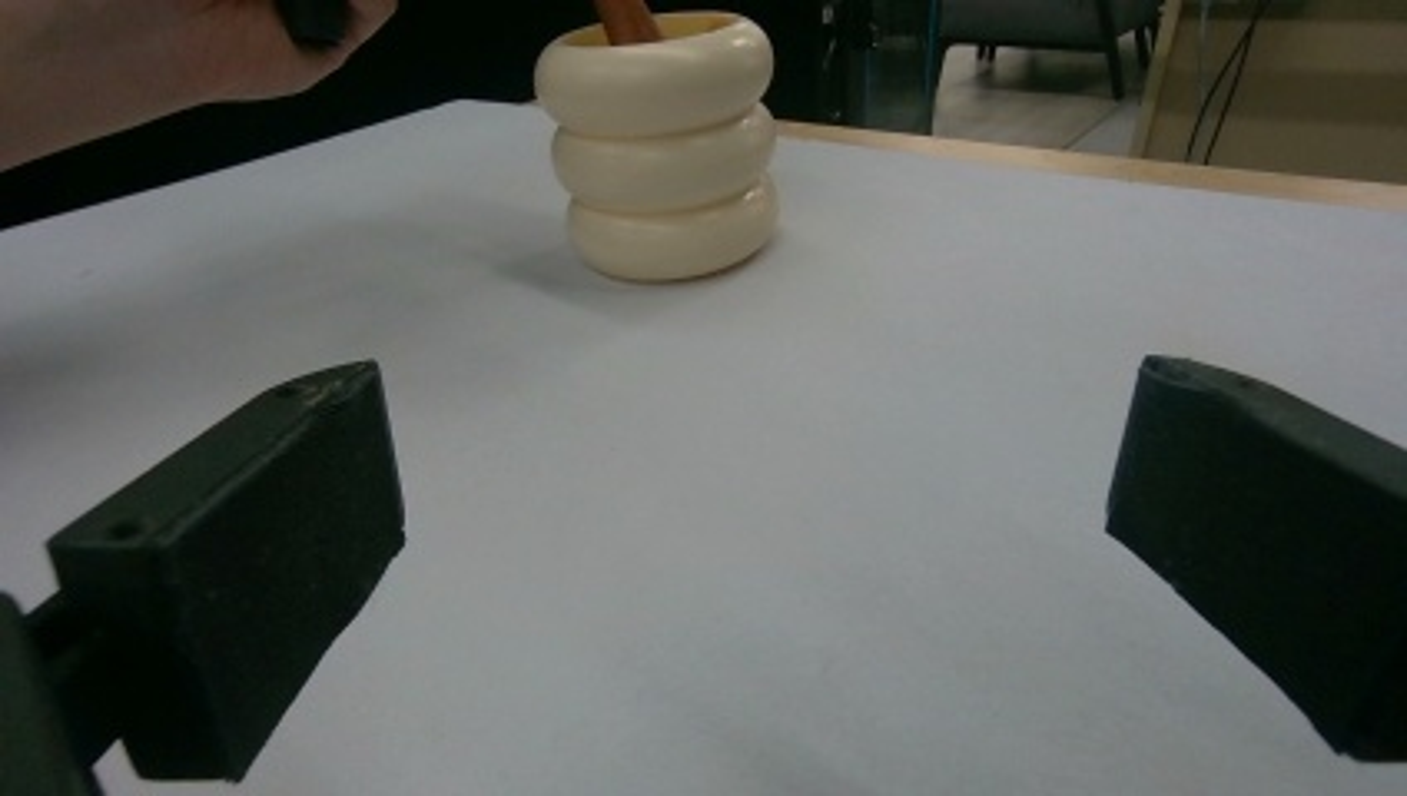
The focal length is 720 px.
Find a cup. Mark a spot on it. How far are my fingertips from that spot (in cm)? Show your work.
Where the fingertips would meet: pixel (759, 439), depth ≈ 11.2 cm
Cup: pixel (665, 127), depth ≈ 28.8 cm
Ahead = object depth − fingertip depth = 28.8 − 11.2 = 17.6 cm
Right of the fingertips ≈ -2.4 cm
Down from the fingertips ≈ -11.5 cm
Distance = √(ahead² + right² + down²) = √(17.6² + (-2.4)² + (-11.5)²) = 21.2 cm
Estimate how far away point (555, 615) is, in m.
0.181
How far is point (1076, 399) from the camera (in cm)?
23.0
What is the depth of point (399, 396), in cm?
27.3
